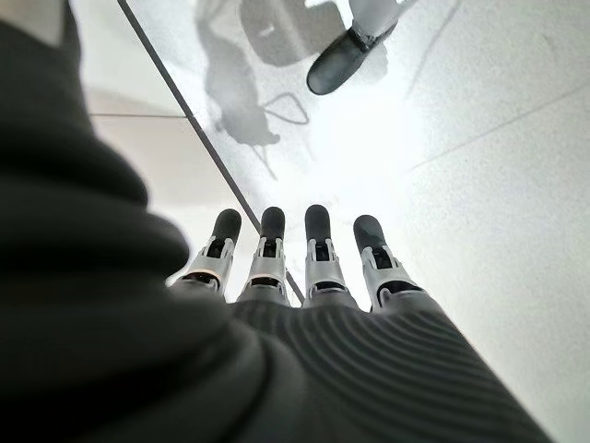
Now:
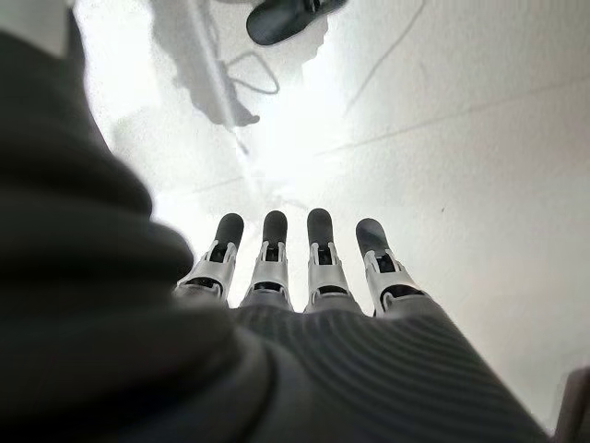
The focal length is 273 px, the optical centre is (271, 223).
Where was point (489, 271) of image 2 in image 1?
out of view
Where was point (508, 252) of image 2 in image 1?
out of view
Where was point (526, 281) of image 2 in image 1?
out of view
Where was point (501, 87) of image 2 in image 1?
out of view
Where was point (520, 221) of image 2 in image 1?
out of view
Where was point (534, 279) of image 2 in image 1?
out of view
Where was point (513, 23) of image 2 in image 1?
out of view
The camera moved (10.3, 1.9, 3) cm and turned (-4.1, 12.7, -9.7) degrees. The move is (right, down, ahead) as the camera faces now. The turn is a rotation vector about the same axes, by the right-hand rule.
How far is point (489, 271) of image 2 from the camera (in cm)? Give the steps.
In image 1: out of view, so can't triangulate
Depth by eye ≈ 58.8 cm
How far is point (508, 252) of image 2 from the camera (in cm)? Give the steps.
In image 1: out of view, so can't triangulate
Depth by eye ≈ 56.9 cm
